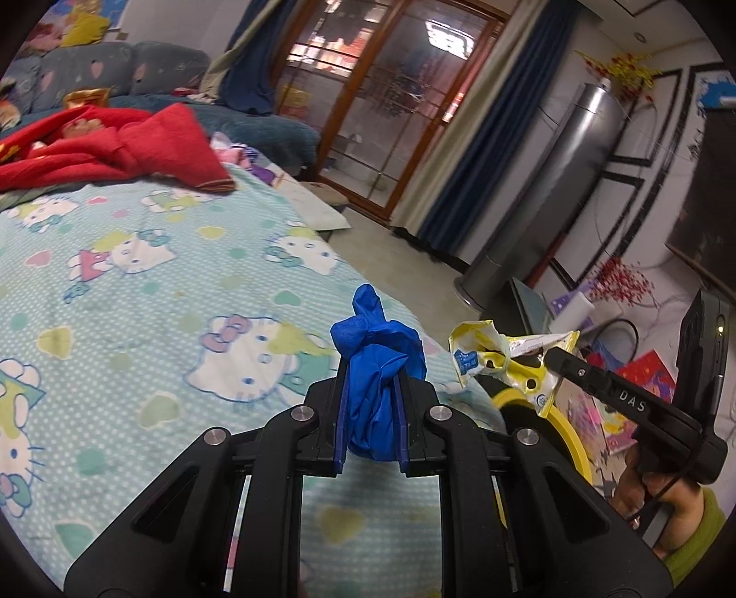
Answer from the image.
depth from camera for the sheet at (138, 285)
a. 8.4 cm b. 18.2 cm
b. 18.2 cm
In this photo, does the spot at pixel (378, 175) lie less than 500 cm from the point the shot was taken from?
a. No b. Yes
b. Yes
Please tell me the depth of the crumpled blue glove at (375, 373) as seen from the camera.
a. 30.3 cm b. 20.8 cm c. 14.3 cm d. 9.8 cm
d. 9.8 cm
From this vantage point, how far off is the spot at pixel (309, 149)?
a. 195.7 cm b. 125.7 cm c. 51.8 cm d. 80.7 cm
a. 195.7 cm
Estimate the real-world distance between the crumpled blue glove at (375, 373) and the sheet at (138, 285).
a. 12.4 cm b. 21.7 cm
b. 21.7 cm
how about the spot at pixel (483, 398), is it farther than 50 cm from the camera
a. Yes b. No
b. No
